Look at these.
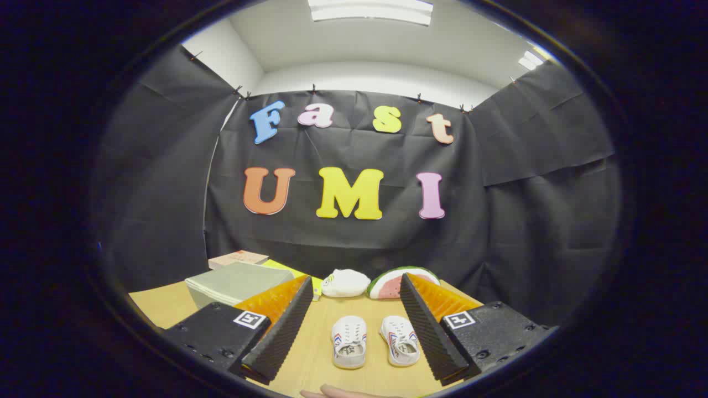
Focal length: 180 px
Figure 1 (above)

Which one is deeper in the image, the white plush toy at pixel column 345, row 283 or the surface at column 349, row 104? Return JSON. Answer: {"result": "surface at column 349, row 104"}
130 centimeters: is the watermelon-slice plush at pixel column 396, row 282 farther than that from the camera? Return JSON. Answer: {"result": false}
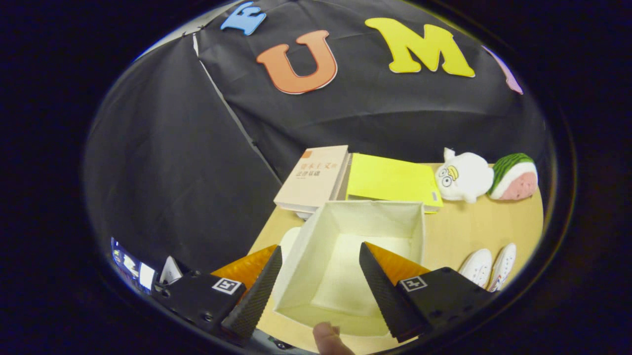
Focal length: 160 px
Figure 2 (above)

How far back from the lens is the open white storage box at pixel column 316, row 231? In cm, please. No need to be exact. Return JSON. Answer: {"result_cm": 28}
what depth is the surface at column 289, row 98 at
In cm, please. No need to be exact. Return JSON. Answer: {"result_cm": 54}
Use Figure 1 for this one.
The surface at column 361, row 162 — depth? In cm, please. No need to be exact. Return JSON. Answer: {"result_cm": 97}
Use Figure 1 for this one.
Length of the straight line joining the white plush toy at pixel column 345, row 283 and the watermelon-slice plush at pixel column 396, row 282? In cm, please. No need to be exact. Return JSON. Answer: {"result_cm": 18}
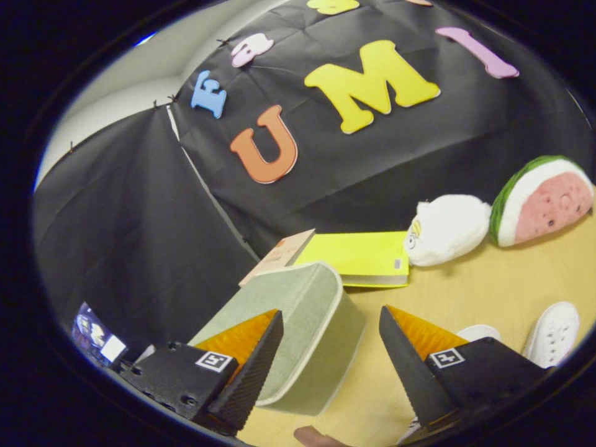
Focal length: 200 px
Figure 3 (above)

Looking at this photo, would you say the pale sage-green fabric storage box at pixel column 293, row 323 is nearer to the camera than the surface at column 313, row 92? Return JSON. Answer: {"result": true}
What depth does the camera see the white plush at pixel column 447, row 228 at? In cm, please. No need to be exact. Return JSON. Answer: {"result_cm": 27}
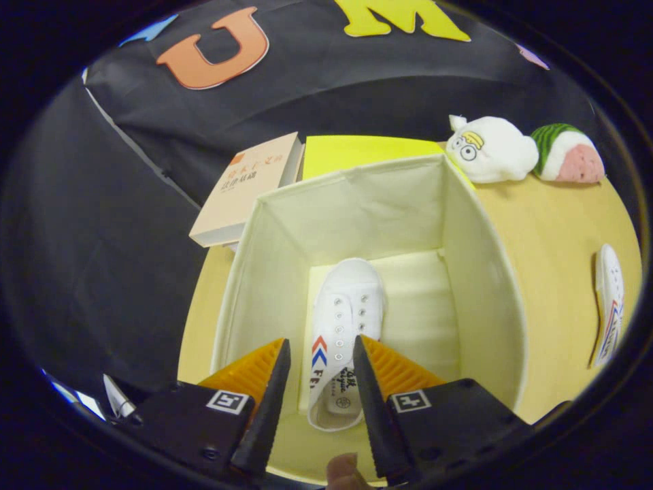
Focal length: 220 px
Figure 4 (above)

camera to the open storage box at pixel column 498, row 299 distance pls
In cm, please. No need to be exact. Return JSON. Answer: {"result_cm": 11}
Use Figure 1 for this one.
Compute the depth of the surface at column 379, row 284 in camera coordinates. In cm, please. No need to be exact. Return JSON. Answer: {"result_cm": 57}
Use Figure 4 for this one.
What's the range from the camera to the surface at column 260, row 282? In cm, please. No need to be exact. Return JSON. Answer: {"result_cm": 20}
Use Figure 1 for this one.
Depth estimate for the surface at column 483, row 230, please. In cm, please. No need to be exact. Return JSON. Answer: {"result_cm": 94}
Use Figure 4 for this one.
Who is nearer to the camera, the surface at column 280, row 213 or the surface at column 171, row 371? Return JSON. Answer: {"result": "surface at column 280, row 213"}
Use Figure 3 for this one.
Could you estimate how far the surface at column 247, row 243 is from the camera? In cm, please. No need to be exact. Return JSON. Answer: {"result_cm": 102}
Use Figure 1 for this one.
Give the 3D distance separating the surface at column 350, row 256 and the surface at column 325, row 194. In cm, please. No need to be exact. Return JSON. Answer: {"result_cm": 40}
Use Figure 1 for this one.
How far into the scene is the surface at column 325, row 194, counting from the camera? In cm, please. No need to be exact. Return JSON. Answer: {"result_cm": 93}
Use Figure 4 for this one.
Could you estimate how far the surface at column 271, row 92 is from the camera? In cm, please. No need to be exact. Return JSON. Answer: {"result_cm": 40}
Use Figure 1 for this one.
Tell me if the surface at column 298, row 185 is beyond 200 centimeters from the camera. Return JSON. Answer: {"result": false}
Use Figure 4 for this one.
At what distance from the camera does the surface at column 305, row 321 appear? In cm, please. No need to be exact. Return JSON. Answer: {"result_cm": 28}
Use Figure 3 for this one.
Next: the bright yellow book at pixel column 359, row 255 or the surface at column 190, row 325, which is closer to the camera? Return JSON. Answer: {"result": "bright yellow book at pixel column 359, row 255"}
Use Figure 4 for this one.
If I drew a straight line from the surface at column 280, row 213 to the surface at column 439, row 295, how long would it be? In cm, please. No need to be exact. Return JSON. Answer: {"result_cm": 22}
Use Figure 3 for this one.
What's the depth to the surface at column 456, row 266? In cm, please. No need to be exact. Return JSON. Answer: {"result_cm": 27}
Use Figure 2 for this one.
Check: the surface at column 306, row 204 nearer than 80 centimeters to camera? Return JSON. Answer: {"result": true}
